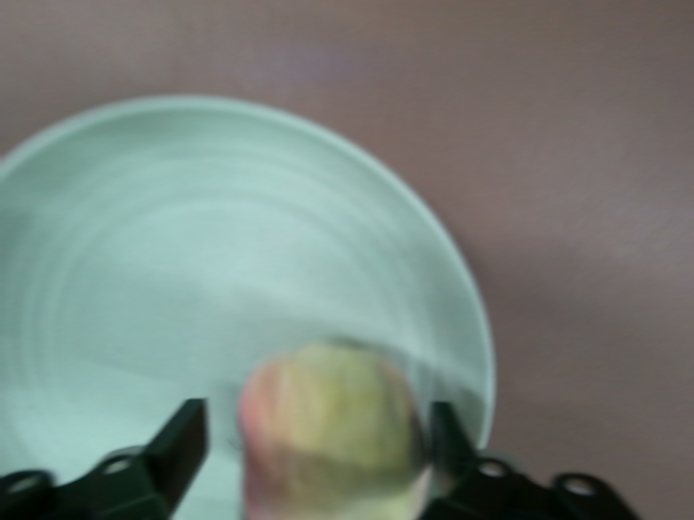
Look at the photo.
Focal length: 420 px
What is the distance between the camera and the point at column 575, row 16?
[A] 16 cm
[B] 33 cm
[A] 16 cm
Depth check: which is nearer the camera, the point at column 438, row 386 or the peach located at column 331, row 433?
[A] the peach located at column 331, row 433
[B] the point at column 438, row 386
[A] the peach located at column 331, row 433
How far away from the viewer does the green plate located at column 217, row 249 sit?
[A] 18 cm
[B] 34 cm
[A] 18 cm
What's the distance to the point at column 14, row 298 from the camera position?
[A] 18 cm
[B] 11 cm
[A] 18 cm
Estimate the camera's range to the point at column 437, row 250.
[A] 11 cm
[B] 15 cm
[B] 15 cm
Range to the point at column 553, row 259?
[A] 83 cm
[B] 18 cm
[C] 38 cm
[B] 18 cm
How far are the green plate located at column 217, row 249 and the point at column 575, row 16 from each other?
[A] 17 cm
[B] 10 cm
[A] 17 cm
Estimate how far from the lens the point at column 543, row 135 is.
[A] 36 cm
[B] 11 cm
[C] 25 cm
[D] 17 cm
[D] 17 cm
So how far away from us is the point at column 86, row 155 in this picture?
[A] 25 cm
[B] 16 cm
[B] 16 cm
